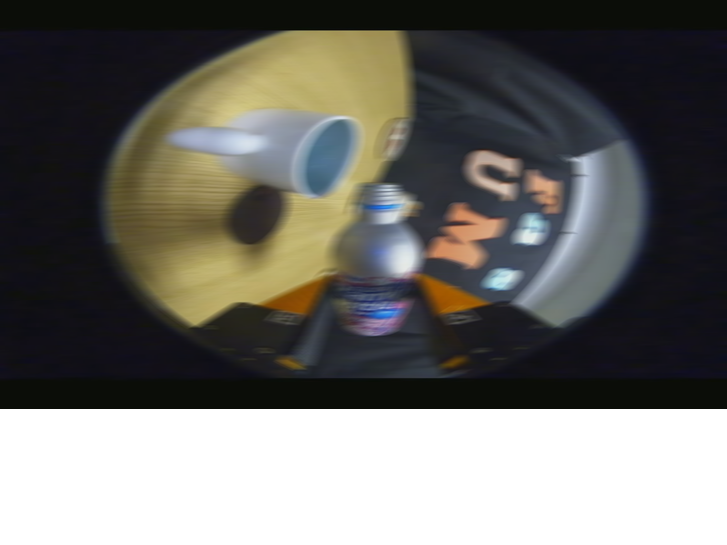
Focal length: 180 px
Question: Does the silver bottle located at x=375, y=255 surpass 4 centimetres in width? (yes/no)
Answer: yes

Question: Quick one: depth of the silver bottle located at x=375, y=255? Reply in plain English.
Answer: Along the camera's viewing axis, the silver bottle located at x=375, y=255 is 11 centimetres out.

